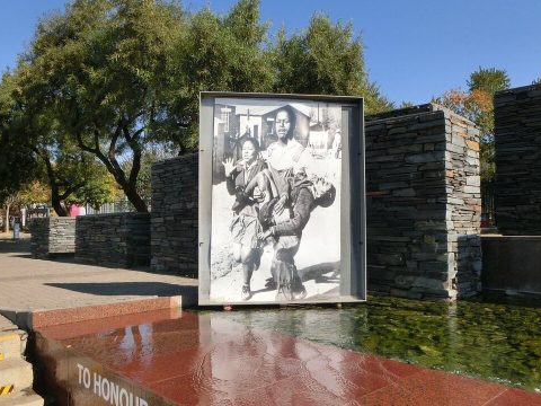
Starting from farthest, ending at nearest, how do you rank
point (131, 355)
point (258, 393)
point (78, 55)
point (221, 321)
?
point (78, 55) → point (221, 321) → point (131, 355) → point (258, 393)

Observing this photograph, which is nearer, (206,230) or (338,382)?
(338,382)

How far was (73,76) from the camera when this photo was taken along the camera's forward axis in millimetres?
17372

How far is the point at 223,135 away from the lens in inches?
242

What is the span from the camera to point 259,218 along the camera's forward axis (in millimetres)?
6139

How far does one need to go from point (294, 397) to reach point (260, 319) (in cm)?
256

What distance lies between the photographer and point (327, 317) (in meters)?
5.62

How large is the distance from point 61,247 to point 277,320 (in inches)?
547

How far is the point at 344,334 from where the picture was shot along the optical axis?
4.73 metres

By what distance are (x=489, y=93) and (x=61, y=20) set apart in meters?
26.2

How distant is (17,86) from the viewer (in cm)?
1961

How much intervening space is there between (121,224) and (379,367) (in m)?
10.8

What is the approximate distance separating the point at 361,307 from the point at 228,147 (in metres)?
2.75

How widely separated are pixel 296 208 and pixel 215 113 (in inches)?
64.2

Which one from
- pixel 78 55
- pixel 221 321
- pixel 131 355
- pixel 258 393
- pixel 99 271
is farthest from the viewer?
pixel 78 55

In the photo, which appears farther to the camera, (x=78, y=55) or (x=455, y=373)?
(x=78, y=55)

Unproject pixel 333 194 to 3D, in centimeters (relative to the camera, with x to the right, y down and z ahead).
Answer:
(83, -11, 627)

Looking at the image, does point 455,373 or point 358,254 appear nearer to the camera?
point 455,373

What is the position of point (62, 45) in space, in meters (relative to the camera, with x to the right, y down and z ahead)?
(-8.45, -6.39, 19.28)

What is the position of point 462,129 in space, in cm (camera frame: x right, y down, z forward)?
(284, -109, 692)

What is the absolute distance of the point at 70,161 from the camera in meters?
26.5

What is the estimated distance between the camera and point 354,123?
21.0 feet

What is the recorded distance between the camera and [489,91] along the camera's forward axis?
104 ft
